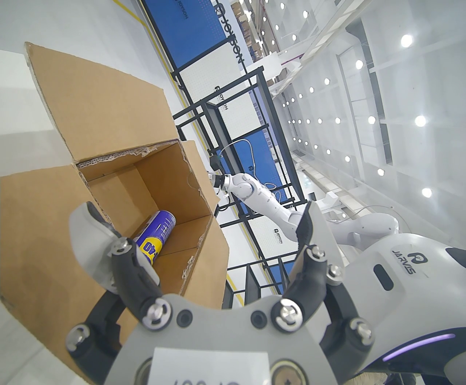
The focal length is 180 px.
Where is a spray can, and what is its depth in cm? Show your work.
Location: (157, 237)
Edge pixels: (144, 228), (165, 241)
Apparent size = √((165 - 144)² + (241 - 228)²) = 25 px
True size ≈ 5.3 cm
Distance from the camera = focal length · true size / apparent size = 180 · 5.3 / 25 = 38.2 cm
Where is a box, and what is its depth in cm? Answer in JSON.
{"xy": [108, 108], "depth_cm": 22.7}
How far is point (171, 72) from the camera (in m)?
2.845
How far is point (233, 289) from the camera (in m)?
2.403
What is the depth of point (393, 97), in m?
3.437
